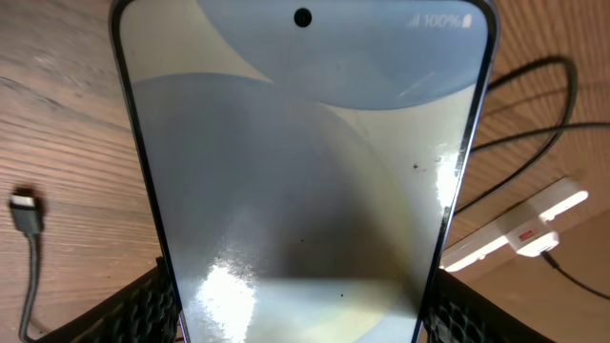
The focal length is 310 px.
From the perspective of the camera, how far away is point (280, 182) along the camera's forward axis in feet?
0.238

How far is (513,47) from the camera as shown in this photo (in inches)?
6.96

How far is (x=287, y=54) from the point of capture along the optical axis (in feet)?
0.199

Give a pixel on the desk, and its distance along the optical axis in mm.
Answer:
(66, 105), 121 mm

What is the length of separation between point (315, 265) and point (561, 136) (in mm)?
328

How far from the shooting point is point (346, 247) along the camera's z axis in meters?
0.081

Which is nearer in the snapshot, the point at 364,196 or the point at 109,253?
the point at 364,196

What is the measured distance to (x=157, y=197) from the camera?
75 mm

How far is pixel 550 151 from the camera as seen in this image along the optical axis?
1.020 ft

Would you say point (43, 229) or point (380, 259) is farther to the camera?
point (43, 229)

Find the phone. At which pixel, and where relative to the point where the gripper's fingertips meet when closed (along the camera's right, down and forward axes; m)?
(300, 143), offset (0.000, -0.040, -0.027)

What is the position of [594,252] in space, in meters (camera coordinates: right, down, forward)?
(0.617, 0.171, 0.656)

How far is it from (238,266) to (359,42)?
0.063 meters

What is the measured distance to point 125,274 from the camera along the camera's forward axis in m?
0.233

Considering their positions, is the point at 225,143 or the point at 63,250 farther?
the point at 63,250

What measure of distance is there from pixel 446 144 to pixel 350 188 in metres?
0.023

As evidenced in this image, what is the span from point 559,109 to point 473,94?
259mm

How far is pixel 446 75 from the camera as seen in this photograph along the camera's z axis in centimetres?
6.2

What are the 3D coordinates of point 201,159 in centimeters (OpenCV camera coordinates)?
(-2.4, -0.3, 7.0)
